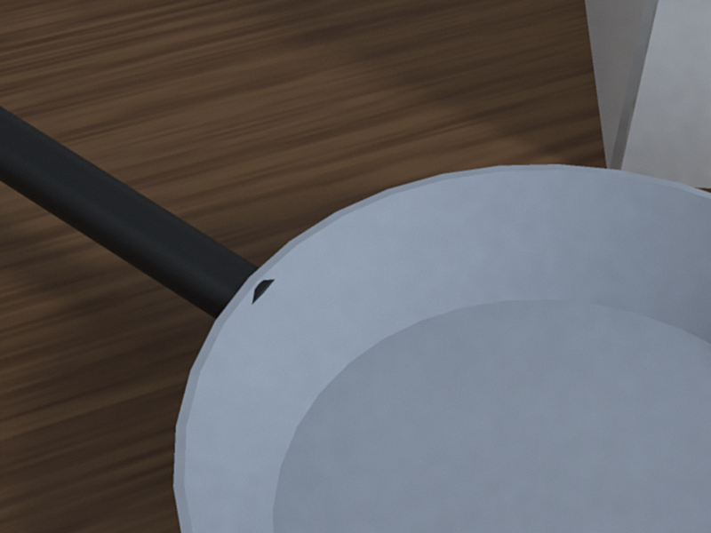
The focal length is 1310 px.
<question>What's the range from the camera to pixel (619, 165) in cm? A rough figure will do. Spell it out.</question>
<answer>Fifty-two centimetres.</answer>
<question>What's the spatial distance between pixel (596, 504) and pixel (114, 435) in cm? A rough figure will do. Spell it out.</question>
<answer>Sixteen centimetres.</answer>
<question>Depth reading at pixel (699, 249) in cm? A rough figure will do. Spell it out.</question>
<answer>Forty-six centimetres.</answer>
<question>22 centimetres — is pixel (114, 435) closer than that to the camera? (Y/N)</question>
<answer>N.</answer>
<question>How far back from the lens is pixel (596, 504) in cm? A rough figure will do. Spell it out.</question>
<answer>Forty-one centimetres.</answer>
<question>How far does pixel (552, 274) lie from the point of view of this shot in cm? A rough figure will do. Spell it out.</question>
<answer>Forty-seven centimetres.</answer>
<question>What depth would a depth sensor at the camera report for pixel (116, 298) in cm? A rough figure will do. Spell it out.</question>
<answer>Forty-seven centimetres.</answer>
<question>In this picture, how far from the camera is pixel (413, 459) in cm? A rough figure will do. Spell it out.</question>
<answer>Forty-two centimetres.</answer>
